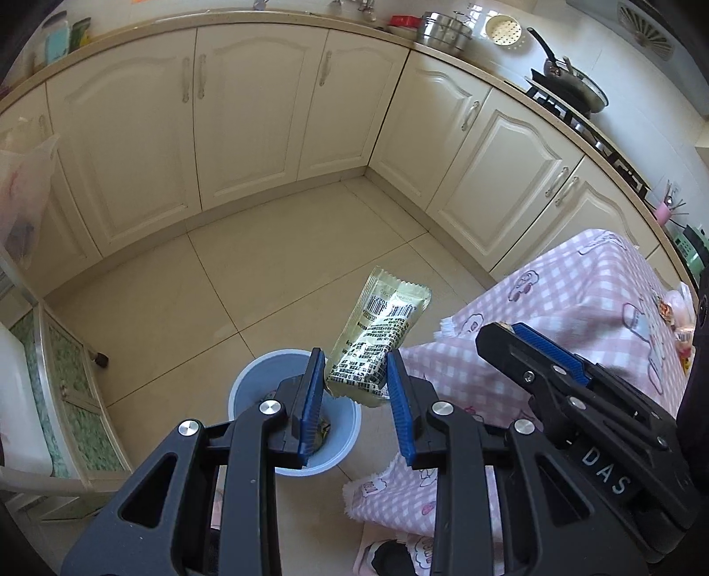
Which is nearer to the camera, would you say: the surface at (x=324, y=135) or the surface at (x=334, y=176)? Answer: The surface at (x=324, y=135)
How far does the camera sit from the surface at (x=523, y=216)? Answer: Roughly 33.4 inches
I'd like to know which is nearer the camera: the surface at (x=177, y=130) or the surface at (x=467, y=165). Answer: The surface at (x=177, y=130)
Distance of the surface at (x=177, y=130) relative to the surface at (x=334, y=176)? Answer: Roughly 31.2 inches
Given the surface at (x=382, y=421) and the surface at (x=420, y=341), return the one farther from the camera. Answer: The surface at (x=420, y=341)
